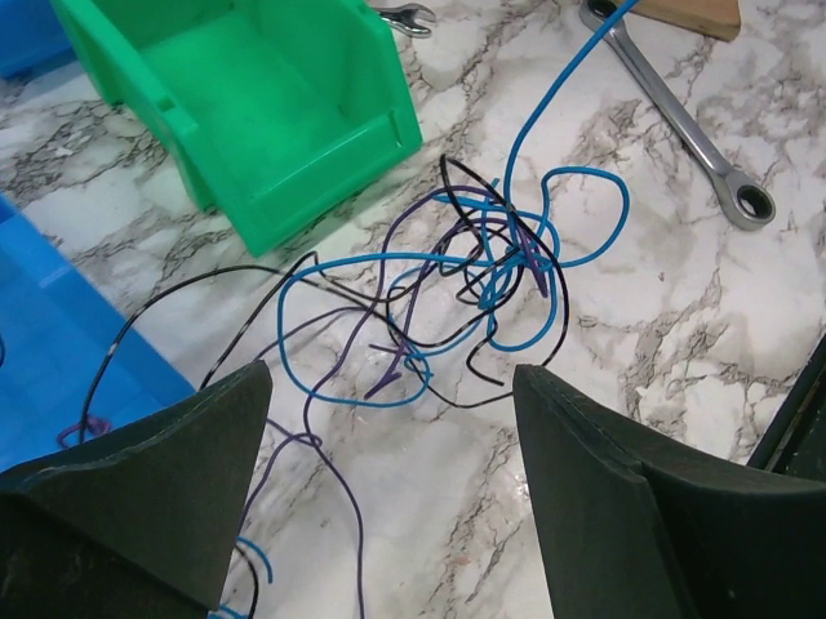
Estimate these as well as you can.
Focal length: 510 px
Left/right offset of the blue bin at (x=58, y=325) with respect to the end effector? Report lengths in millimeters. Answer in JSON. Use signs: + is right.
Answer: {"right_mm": -168}
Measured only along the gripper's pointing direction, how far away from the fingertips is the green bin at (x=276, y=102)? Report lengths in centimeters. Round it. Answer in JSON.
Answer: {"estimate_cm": 23}
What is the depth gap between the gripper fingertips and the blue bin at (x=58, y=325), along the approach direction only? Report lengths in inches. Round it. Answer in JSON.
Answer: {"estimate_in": 3}
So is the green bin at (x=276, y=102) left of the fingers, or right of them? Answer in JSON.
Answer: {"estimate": "left"}
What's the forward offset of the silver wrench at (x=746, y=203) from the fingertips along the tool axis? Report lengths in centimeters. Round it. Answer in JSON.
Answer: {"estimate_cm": 22}
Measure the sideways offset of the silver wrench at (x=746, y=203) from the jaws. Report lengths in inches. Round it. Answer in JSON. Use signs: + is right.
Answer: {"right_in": 10}
